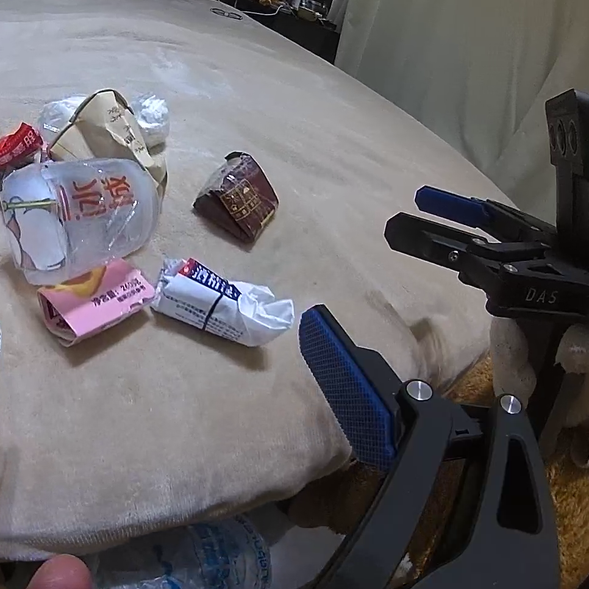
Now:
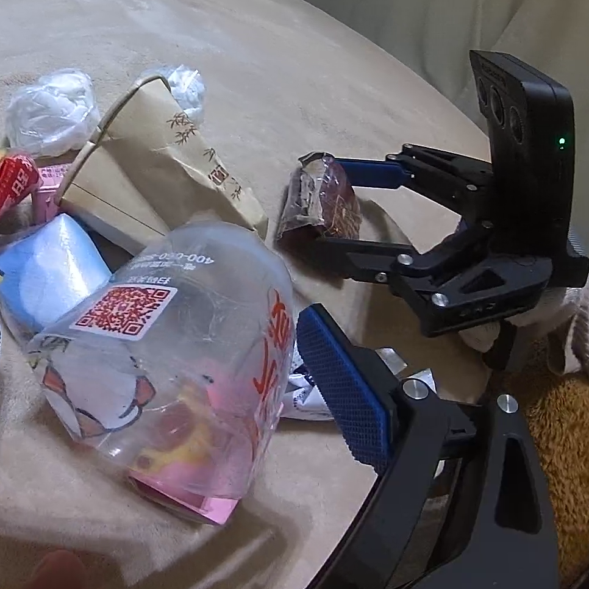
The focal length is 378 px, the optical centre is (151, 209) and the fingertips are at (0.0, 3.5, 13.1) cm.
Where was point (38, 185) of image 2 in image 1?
[40, 146]
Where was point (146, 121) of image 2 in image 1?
[96, 109]
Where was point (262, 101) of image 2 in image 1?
[232, 132]
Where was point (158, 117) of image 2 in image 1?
[103, 108]
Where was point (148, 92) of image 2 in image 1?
[101, 96]
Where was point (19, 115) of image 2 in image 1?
[45, 117]
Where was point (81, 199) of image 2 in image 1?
[60, 151]
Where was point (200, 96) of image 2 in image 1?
[164, 116]
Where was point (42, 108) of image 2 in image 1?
[58, 114]
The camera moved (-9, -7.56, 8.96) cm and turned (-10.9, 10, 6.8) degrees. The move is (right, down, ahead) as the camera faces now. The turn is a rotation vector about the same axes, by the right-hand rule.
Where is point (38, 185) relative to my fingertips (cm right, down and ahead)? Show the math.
Match in image 1: (40, 146)
Lens distortion: small
With the camera's turn undone = (40, 146) rotated by (10.9, -10, -6.8) degrees = (-57, 81)
Shift in y = 81 - 185 = -104 px
Pixels from centre = 81 - 209 = -128 px
Depth = (focal length · move down - pixels from centre · move ahead) / shift = (378 · (-7.56) - (-128) · 8.96) / (-104) = (-2857.68 - (-1146.88)) / (-104) = -1710.8 / (-104) = 16.4 cm
Right of the camera ≈ -5.1 cm
Down from the camera ≈ -1.1 cm
Offset = (right, down, depth) - fingertips = (-5.1, -1.1, 16.4) - (0.0, 3.5, 13.1) = (-5.1, -4.6, 3.3) cm
Between the fingers? no
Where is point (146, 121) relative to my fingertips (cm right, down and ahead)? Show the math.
Match in image 1: (96, 109)
Lens distortion: small
With the camera's turn undone = (96, 109) rotated by (10.9, -10, -6.8) degrees = (2, 33)
Shift in x = 2 - 146 = -144 px
Pixels from centre = 2 - 151 = -149 px
Depth = (focal length · move right - pixels from centre · move ahead) / shift = (378 · (-9) - (-149) · 8.96) / (-144) = (-3402 - (-1335.04)) / (-144) = -2066.96 / (-144) = 14.4 cm
Right of the camera = (x - centre x) · depth / focal length = (146 - 151) · 14.4 / 378 = -0.2 cm
Down from the camera = (y - centre y) · depth / focal length = (121 - 209) · 14.4 / 378 = -3.4 cm
Offset = (right, down, depth) - fingertips = (-0.2, -3.4, 14.4) - (0.0, 3.5, 13.1) = (-0.2, -6.9, 1.3) cm
Between the fingers? no
